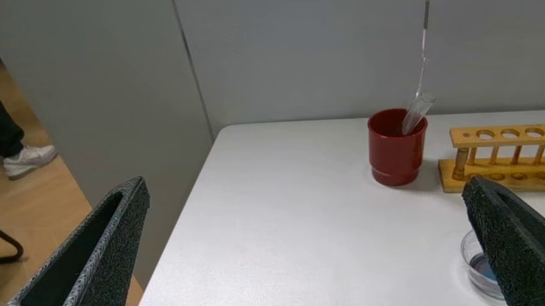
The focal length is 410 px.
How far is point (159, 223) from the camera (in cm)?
108.3
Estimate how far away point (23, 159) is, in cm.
228.2
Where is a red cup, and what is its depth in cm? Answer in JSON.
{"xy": [397, 149], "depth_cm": 55.3}
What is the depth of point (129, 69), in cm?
78.2
